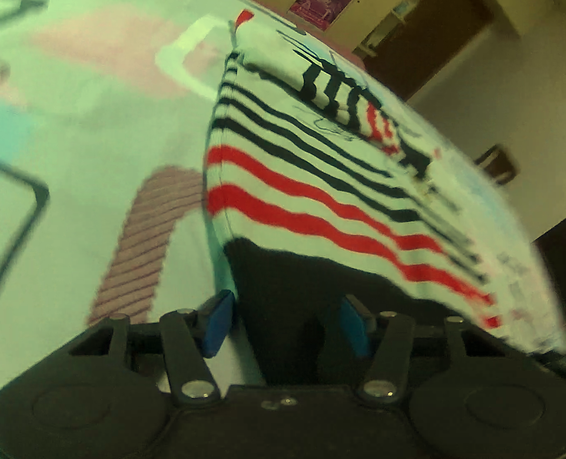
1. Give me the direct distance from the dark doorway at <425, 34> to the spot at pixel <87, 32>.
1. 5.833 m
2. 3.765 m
2. 3.765 m
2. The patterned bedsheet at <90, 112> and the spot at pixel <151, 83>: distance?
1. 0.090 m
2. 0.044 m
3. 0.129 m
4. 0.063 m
4. 0.063 m
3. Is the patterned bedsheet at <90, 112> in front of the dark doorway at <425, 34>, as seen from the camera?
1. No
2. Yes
2. Yes
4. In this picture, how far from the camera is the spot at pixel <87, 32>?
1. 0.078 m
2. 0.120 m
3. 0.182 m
3. 0.182 m
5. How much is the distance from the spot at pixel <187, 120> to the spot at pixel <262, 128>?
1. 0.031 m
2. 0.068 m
2. 0.068 m
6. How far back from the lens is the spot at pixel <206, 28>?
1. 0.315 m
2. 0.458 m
1. 0.315 m
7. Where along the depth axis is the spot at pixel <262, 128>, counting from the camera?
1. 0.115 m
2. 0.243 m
2. 0.243 m
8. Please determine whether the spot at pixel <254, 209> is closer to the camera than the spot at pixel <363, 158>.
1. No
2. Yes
2. Yes
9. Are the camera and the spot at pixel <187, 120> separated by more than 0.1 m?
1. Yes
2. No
1. Yes
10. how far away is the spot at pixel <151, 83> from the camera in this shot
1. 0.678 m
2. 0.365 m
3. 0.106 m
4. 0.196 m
4. 0.196 m
